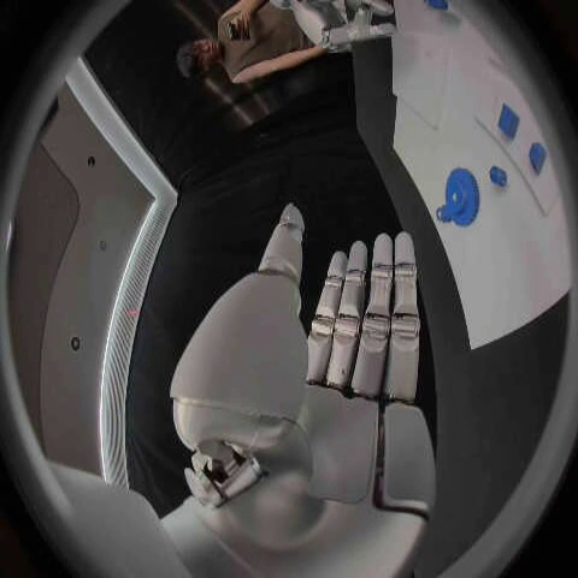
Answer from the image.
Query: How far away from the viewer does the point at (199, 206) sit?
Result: about 1209 mm
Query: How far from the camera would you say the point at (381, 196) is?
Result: about 670 mm
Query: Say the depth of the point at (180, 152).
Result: about 1127 mm
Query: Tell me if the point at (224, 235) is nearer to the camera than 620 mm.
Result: no
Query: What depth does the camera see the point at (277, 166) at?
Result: about 1003 mm
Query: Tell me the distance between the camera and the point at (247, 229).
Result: about 887 mm
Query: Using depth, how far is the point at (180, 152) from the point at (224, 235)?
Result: about 1021 mm
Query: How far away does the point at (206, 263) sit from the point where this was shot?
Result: about 921 mm
